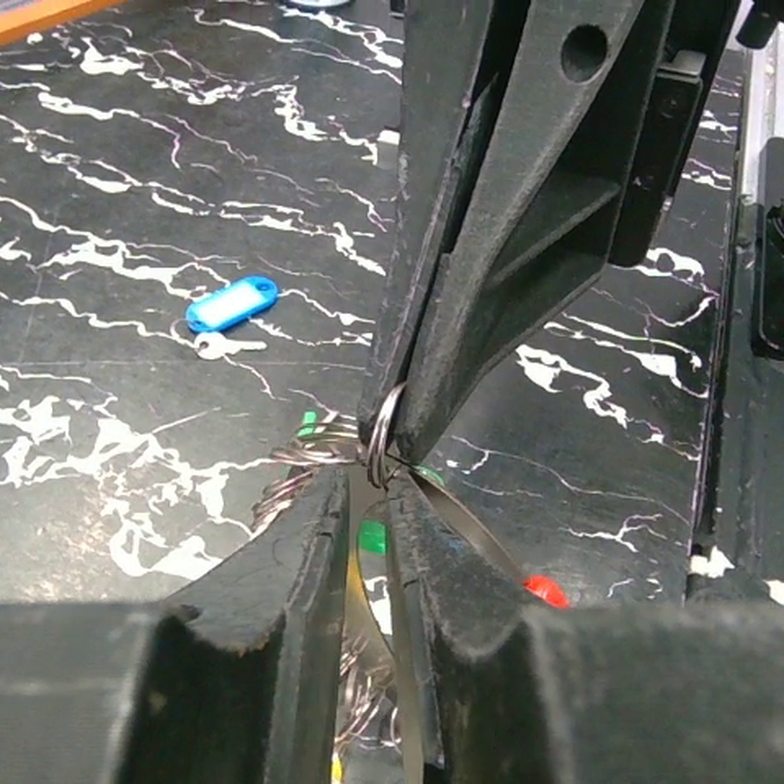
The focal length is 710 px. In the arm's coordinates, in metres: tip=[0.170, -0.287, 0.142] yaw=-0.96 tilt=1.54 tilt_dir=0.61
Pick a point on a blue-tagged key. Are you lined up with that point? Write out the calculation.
Blue-tagged key: pixel (247, 298)
Spot straight below the gripper: (364, 482)
Error right in the image: about -0.051 m
Error up in the image: about 0.175 m
Image right, in the arm's axes = (cos(yaw), sin(yaw)) = (cos(-0.96), sin(-0.96)) = (0.574, -0.819)
Image up, in the arm's axes = (-sin(yaw), cos(yaw)) = (0.819, 0.574)
Move = error right * image right + error up * image up = -0.051 * (0.574, -0.819) + 0.175 * (0.819, 0.574) = (0.114, 0.142) m
Goal = tip + move = (0.170, -0.287) + (0.114, 0.142) = (0.284, -0.145) m
Length of the move = sqrt(0.114^2 + 0.142^2) = 0.182 m
Lined up (within 0.02 m)? 0.182 >= 0.02, so no
